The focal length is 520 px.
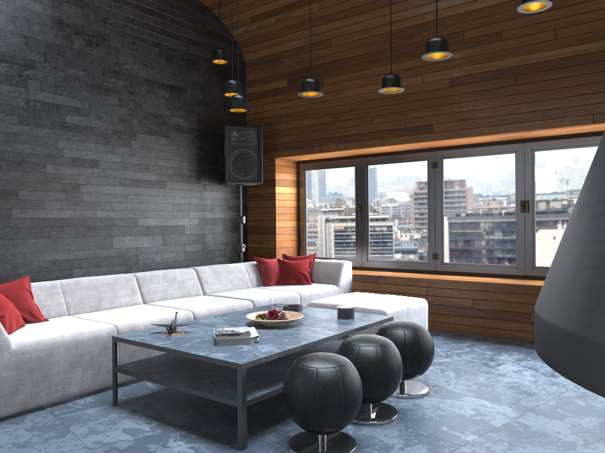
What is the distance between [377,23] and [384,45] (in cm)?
26

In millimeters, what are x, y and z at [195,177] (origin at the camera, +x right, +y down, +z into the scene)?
(-1291, -574, 6309)

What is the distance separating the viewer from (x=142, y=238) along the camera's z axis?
5706 millimetres

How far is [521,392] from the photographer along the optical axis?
3.44 m

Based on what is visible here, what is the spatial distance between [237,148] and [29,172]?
7.59 ft

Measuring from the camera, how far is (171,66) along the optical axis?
6.03m

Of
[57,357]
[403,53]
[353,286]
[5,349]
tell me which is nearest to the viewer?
[5,349]

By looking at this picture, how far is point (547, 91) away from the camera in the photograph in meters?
4.74

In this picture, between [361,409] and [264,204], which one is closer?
[361,409]

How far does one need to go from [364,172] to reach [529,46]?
2.31 m

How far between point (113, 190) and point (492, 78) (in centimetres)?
395

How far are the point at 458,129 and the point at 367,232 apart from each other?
5.77ft

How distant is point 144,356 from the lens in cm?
375

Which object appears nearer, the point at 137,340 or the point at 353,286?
the point at 137,340

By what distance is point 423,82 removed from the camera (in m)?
5.47

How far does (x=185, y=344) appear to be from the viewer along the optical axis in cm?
302

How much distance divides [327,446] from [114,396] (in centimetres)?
146

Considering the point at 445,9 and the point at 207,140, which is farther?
the point at 207,140

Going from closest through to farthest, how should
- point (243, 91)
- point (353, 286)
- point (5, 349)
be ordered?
1. point (5, 349)
2. point (353, 286)
3. point (243, 91)

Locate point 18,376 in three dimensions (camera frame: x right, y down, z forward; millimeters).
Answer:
(-1661, 883, 3065)

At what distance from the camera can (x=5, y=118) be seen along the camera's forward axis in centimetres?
459

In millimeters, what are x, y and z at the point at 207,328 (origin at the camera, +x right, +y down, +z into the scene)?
(-631, 685, 3467)

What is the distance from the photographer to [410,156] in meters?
6.06
